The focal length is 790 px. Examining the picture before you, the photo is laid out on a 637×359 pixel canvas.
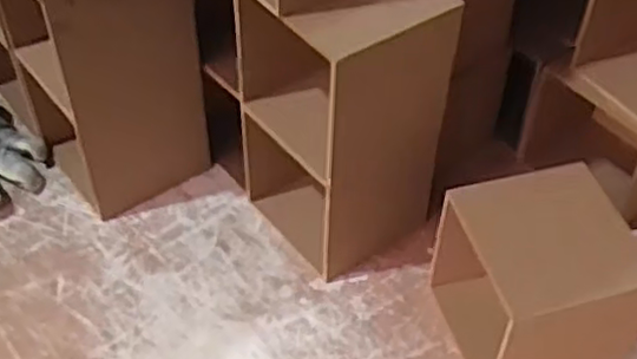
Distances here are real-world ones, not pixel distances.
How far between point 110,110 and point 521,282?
1.079 ft

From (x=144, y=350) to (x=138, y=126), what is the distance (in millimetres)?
176

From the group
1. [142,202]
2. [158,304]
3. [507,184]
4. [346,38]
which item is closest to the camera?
[346,38]

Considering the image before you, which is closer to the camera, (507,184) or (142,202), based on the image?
(507,184)

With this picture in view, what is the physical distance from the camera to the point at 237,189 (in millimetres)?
694

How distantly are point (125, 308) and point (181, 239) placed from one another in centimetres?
7.8

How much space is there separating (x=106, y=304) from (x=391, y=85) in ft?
0.913

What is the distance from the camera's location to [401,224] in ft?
2.112

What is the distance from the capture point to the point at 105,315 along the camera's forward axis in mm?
602

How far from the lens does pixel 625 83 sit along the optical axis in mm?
655

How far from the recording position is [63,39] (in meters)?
0.538

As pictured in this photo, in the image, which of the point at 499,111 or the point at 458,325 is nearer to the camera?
the point at 458,325

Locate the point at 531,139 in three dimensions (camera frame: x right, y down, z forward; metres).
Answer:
(0.194, -0.036, 0.710)

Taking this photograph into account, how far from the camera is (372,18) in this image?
1.623 ft

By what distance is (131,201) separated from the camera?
67.4 centimetres

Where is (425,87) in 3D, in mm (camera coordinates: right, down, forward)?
(74, -63, 543)

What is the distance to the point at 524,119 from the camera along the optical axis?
2.296 feet

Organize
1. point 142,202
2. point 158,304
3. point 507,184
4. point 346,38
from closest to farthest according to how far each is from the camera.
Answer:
1. point 346,38
2. point 507,184
3. point 158,304
4. point 142,202

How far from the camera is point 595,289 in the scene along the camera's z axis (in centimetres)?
49.4

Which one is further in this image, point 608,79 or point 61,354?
point 608,79

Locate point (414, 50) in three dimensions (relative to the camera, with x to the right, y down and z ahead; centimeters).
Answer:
(6.2, -8.3, 50.8)

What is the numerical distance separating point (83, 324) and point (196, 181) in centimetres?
16.3

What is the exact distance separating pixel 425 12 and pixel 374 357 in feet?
0.823
